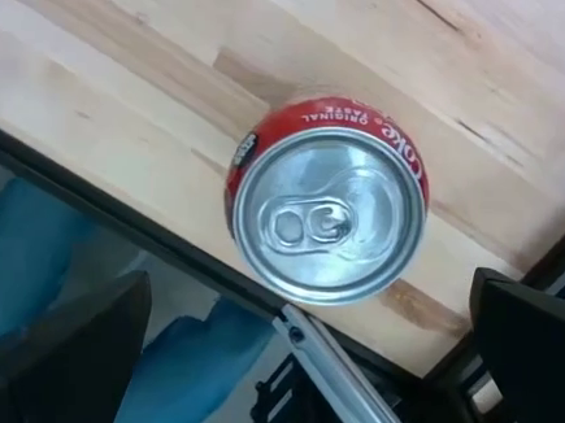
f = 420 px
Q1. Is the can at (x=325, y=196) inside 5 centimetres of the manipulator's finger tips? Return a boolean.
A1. True

